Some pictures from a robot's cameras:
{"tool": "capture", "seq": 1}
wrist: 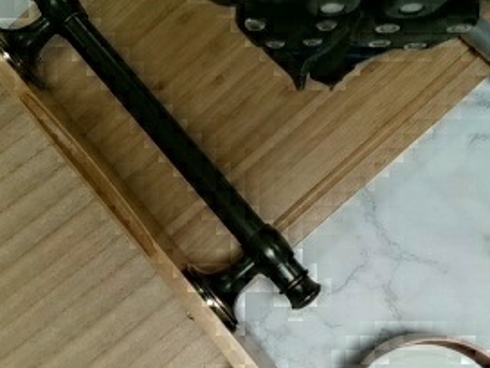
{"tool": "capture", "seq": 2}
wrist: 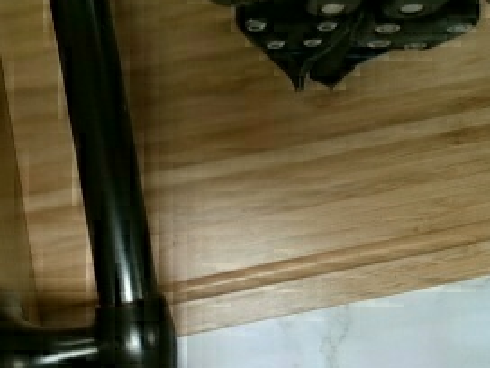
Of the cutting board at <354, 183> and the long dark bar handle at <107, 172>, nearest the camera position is the long dark bar handle.
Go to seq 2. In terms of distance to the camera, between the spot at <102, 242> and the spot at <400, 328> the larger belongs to the spot at <400, 328>.
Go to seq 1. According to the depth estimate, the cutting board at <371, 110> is 17.1 inches from the camera.
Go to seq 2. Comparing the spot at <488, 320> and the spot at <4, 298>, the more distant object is the spot at <488, 320>.
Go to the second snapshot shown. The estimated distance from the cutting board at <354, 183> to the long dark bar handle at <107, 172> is 4.5 inches.
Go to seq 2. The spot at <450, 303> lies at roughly 10.5 inches from the camera.
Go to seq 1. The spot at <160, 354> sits 16.4 inches from the camera.
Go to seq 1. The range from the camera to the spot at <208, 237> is 16.9 inches.
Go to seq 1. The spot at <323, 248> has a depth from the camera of 17.1 inches.
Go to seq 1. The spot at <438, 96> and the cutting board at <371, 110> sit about 2.0 inches from each other.
